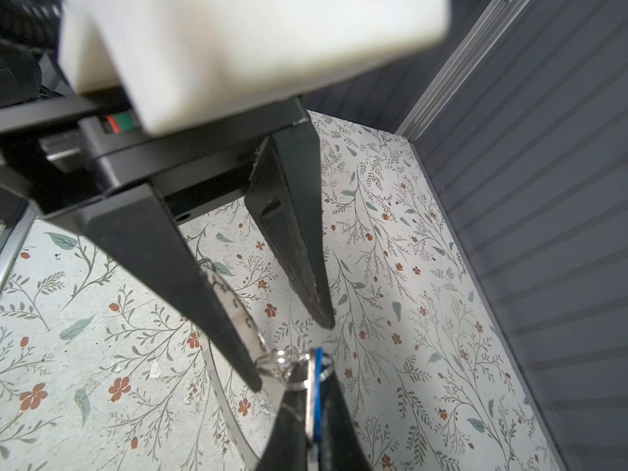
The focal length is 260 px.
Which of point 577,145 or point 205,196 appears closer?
point 205,196

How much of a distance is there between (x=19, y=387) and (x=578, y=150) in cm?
77.9

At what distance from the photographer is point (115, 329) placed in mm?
283

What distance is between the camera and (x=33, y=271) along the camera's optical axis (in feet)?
0.920

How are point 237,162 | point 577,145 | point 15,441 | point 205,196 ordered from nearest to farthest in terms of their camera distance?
1. point 237,162
2. point 205,196
3. point 15,441
4. point 577,145

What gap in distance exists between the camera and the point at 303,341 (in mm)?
353

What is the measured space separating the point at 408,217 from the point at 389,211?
51 mm

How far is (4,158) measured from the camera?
2.63 inches

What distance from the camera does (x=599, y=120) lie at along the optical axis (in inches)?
16.46

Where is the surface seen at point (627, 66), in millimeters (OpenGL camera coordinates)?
(472, 239, -393)

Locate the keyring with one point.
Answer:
[237, 314]

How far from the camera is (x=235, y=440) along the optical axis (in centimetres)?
27.5

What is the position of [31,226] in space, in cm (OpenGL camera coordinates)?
(-32.1, 1.0, -30.0)

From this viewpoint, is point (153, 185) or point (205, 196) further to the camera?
point (205, 196)

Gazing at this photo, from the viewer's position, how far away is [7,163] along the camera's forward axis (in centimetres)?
6.7

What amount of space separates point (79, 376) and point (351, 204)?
441 millimetres

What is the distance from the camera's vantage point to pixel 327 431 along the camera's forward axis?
0.215 feet

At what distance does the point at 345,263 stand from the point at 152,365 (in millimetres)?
289
